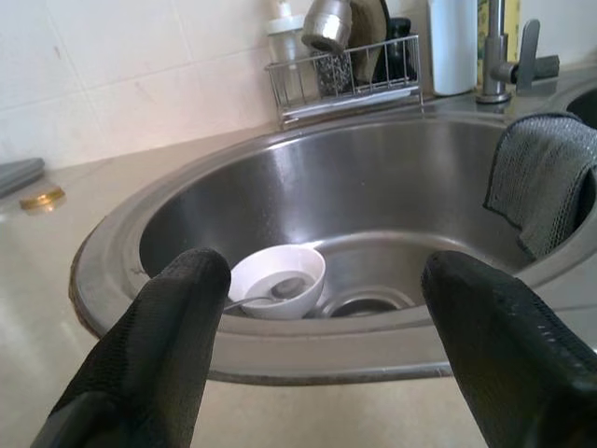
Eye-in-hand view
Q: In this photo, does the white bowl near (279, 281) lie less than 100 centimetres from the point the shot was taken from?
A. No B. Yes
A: B
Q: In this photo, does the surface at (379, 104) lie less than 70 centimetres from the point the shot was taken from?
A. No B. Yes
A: B
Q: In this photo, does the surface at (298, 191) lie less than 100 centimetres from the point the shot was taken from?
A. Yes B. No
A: A
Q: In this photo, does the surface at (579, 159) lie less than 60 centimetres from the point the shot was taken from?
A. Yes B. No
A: A
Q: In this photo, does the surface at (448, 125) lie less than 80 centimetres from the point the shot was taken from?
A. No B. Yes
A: B
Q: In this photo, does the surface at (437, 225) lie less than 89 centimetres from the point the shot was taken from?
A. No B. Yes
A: B
